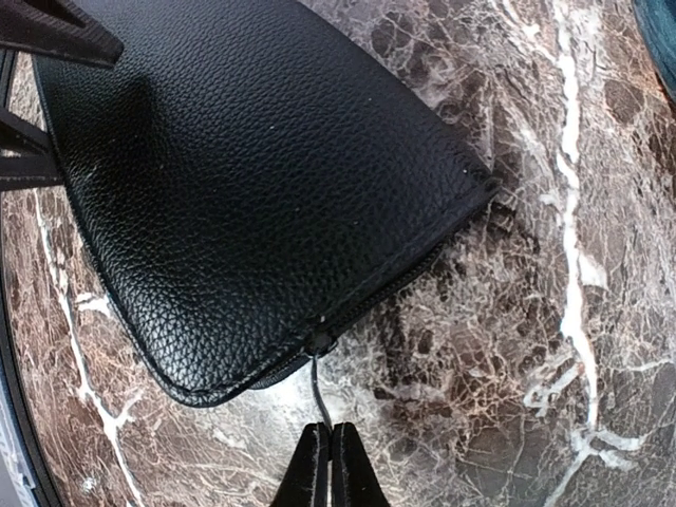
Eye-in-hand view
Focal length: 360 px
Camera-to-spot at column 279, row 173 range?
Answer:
~90 mm
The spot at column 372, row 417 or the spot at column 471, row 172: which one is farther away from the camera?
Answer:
the spot at column 372, row 417
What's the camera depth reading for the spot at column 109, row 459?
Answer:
~159 mm
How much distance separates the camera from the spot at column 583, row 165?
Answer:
~91 mm
